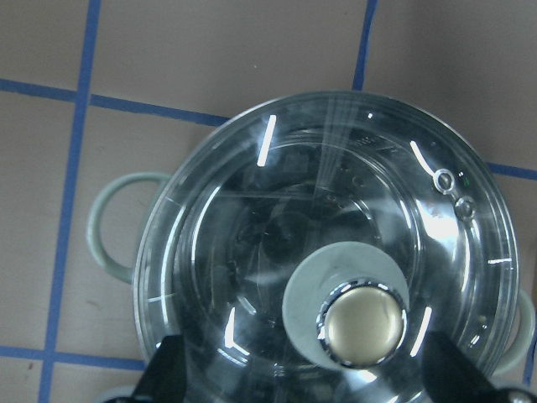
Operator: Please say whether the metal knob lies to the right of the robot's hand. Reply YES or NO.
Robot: YES
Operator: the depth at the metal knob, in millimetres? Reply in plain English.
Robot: Seen from the camera, the metal knob lies at a depth of 185 mm.
